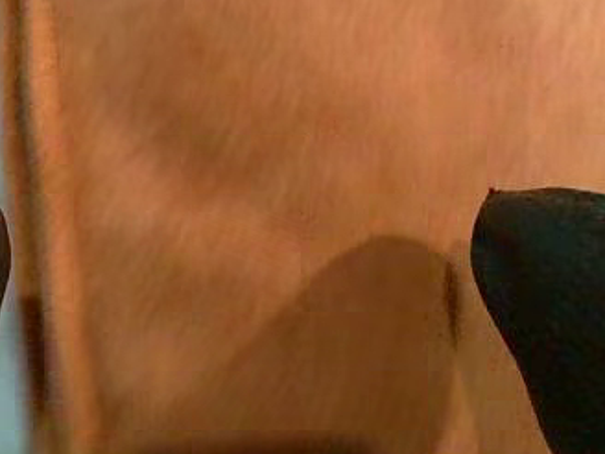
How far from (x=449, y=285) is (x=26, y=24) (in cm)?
8.3

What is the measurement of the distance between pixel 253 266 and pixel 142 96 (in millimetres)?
32

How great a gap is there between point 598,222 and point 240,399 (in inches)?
1.94

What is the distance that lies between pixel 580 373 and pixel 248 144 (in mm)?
52

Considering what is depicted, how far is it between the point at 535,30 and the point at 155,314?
0.080 metres

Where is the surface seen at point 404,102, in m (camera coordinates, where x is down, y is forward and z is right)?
(-0.019, 0.115, 0.015)

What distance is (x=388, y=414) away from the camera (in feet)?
0.345

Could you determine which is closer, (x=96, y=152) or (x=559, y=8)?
(x=96, y=152)

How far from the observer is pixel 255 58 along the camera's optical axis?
112mm

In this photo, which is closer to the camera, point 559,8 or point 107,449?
point 107,449

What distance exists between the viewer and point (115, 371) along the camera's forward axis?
0.104 meters

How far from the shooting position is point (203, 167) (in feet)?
0.354

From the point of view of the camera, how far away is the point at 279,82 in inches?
4.38

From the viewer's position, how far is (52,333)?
0.110 meters

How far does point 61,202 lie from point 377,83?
0.170ft

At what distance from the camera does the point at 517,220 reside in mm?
96

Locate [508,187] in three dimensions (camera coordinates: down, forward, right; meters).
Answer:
(-0.006, 0.121, 0.032)

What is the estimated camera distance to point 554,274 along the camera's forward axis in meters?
0.088

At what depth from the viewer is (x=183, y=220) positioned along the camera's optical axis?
0.348 feet

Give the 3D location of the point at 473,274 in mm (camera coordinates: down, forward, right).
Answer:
(6, 106, 23)
